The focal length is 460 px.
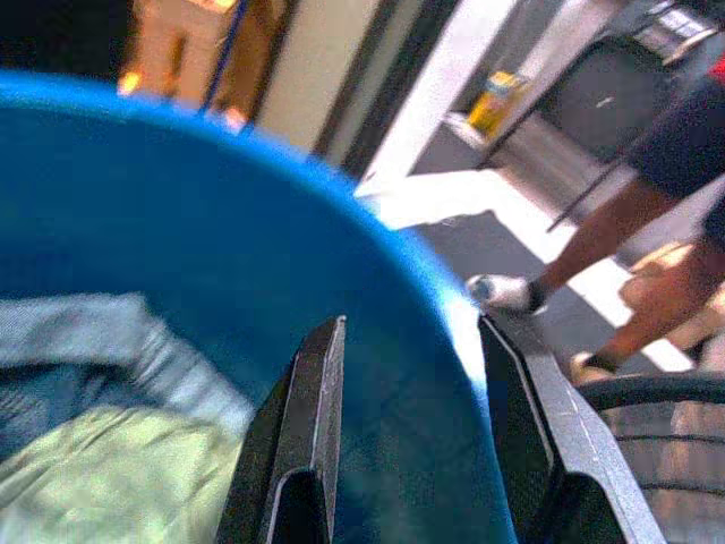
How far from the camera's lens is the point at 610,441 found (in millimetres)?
70

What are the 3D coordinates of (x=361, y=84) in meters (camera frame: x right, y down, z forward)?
(0.001, -0.380, 0.952)

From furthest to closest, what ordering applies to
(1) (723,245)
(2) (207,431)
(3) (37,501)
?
(1) (723,245) → (2) (207,431) → (3) (37,501)

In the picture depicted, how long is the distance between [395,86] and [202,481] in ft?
3.022

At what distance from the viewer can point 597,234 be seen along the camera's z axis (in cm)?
111.9

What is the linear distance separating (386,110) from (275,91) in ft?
0.995

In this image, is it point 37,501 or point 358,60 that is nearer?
point 37,501

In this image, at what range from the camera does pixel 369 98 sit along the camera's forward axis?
993 mm

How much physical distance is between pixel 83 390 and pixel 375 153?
92.0cm

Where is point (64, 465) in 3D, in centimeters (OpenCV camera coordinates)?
(-14.5, 9.6, 22.5)

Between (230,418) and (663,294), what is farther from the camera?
(663,294)

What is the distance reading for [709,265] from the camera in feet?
3.158

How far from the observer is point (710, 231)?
3.167 ft

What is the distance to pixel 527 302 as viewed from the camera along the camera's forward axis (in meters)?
1.268

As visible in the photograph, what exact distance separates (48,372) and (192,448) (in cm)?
8.7

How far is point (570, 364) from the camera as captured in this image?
48.16 inches

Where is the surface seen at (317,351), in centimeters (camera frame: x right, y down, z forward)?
(-0.8, 1.6, 8.6)

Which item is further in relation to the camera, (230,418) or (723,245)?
(723,245)

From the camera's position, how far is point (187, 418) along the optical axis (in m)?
0.278

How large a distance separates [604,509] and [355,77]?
0.980 m

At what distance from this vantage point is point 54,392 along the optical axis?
0.807 ft

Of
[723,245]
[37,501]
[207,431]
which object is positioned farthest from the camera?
[723,245]
